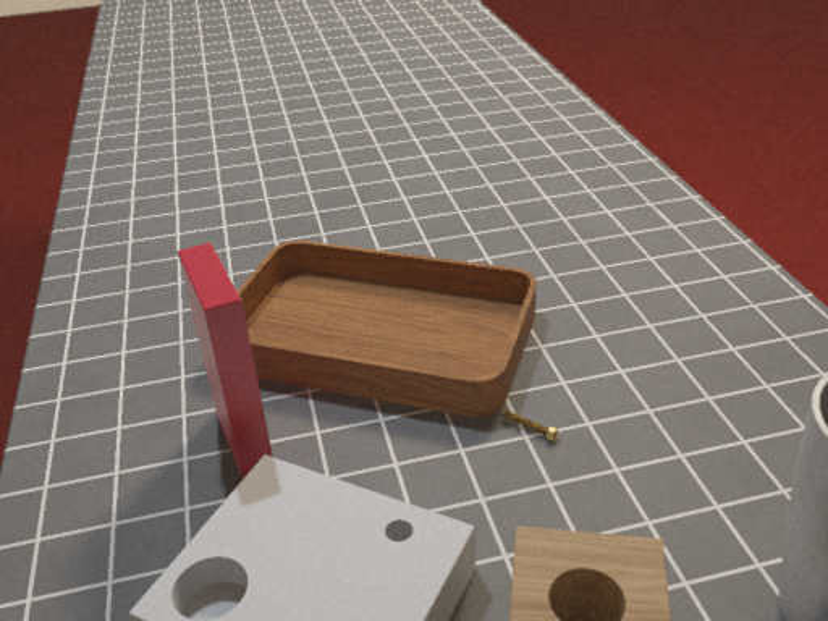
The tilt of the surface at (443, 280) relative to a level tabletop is 89°.
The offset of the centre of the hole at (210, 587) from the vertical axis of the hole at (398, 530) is 4 inches.
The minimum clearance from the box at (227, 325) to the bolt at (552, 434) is 5 inches.
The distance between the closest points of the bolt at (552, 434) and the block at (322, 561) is 4 inches.
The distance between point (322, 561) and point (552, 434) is 6 inches.
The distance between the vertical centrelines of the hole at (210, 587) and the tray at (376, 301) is 9 inches.
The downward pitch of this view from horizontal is 35°.
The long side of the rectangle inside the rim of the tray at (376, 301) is 7 inches.
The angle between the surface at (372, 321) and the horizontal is 0°.
